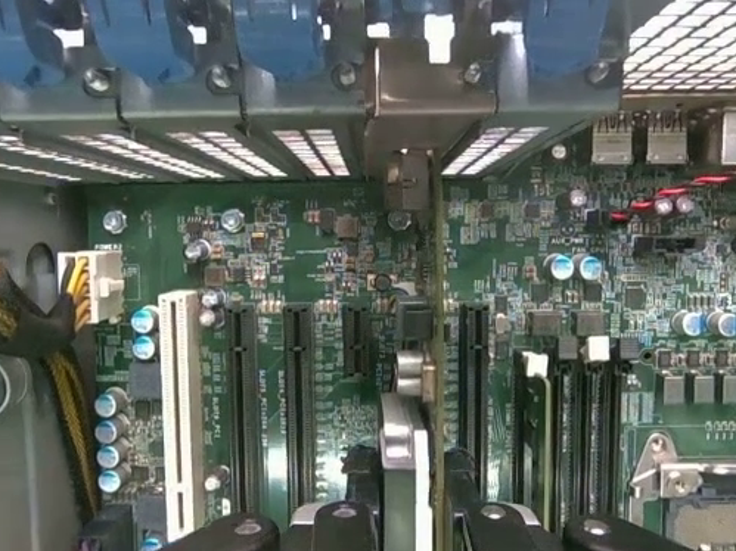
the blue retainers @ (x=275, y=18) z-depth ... 0.081 meters
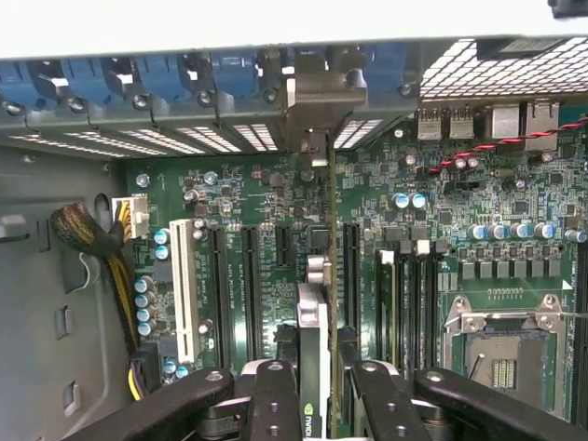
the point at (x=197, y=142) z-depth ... 0.167 meters
